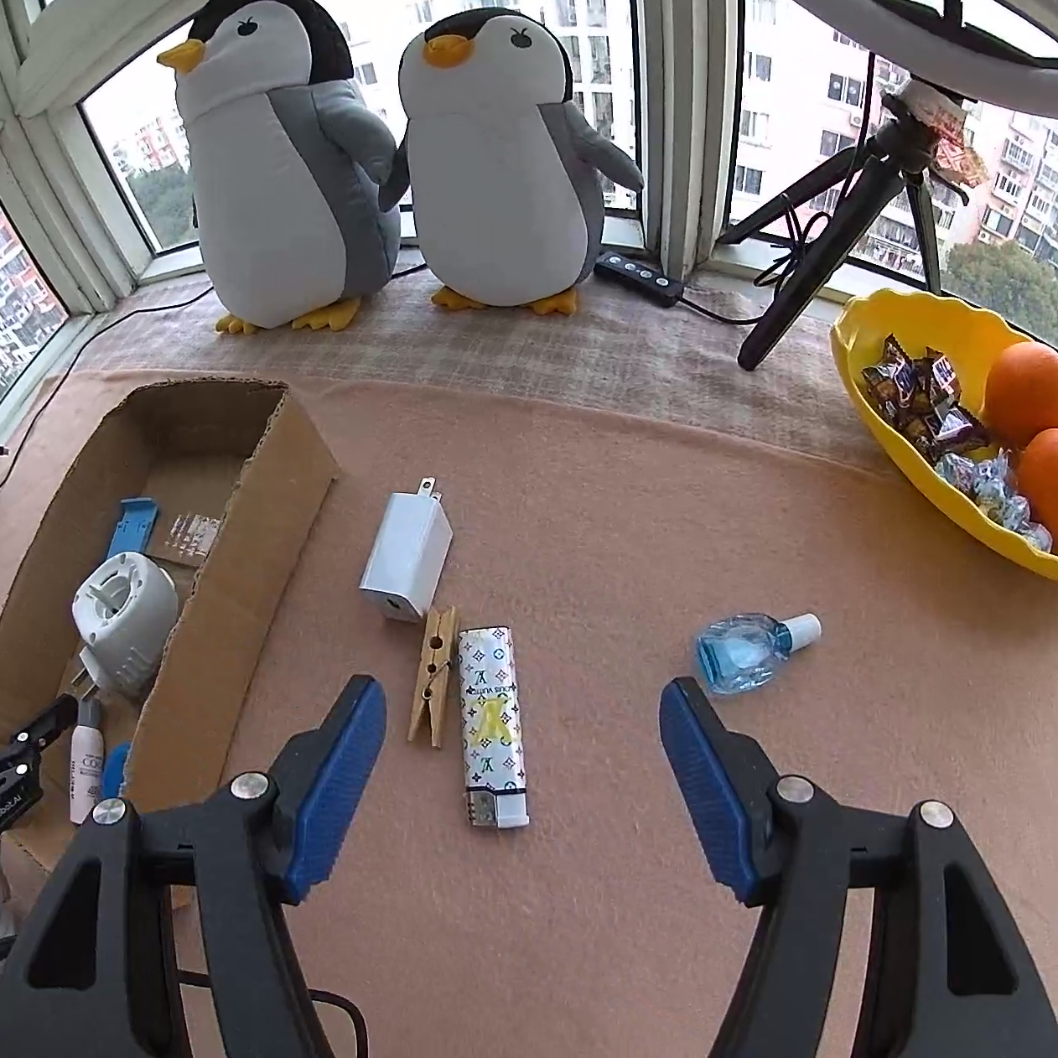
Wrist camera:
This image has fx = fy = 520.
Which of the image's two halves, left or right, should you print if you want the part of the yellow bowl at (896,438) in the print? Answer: right
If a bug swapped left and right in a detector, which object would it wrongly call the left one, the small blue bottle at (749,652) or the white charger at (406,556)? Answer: the small blue bottle
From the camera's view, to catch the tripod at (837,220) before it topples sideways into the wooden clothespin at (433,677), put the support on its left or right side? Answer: left
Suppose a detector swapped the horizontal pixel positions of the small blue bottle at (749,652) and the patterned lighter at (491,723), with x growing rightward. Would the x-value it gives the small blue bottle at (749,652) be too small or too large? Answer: too small
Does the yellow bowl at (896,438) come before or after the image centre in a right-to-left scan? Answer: before
